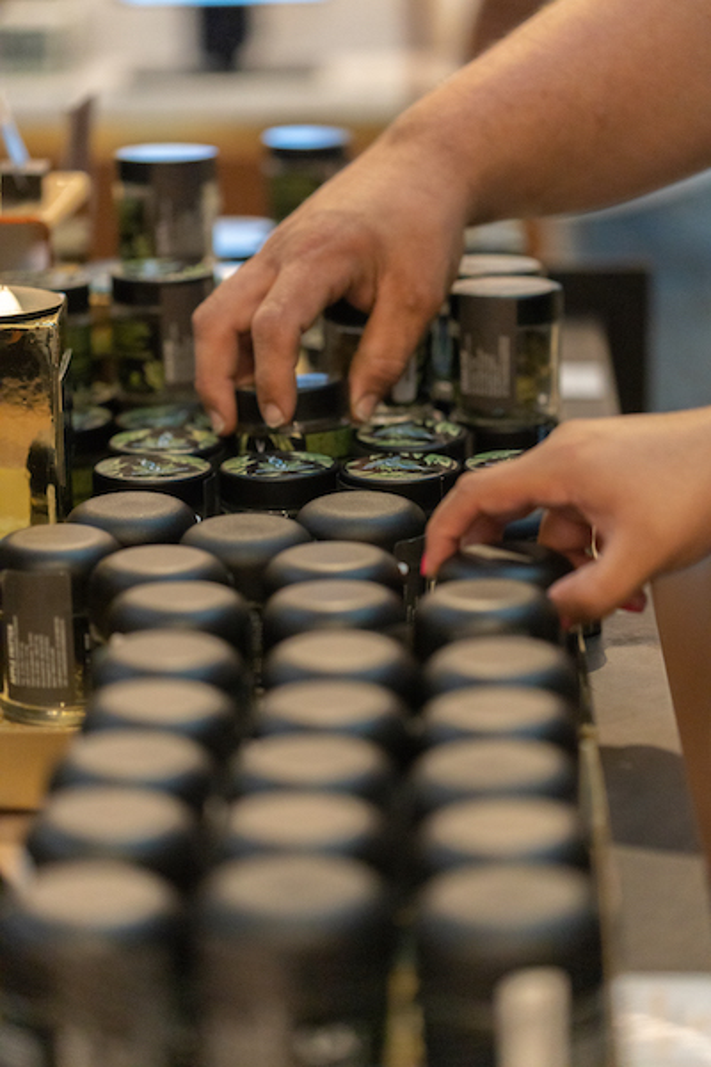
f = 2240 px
- width of the glass jar with label seen at (509,349) in scene: 2.0 inches
- distance from camera to the black container lid seen at (505,927): 26.0 inches
- longest extent of the black container lid seen at (505,927): 2.1 inches
- the glass jar with label seen at (509,349) longest dimension: 2.9 inches
- Euclidean the glass jar with label seen at (509,349)–the black container lid seen at (505,927): 19.4 inches
- the black cylindrical container seen at (119,831) z-depth: 27.3 inches
